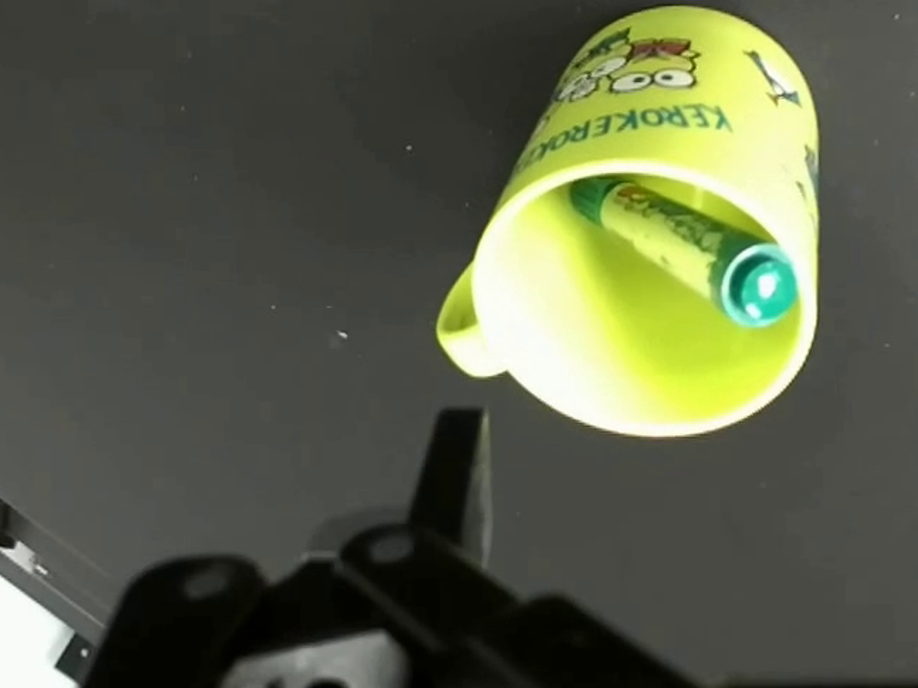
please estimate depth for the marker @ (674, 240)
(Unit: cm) Roughly 26.3 cm from the viewpoint.
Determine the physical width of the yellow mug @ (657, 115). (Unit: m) Looks like 0.083 m.
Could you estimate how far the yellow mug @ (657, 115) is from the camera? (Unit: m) About 0.254 m.
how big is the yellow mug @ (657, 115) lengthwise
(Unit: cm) It's 12.4 cm long.
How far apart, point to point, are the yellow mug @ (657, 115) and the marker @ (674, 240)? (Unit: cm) About 3.2 cm apart.
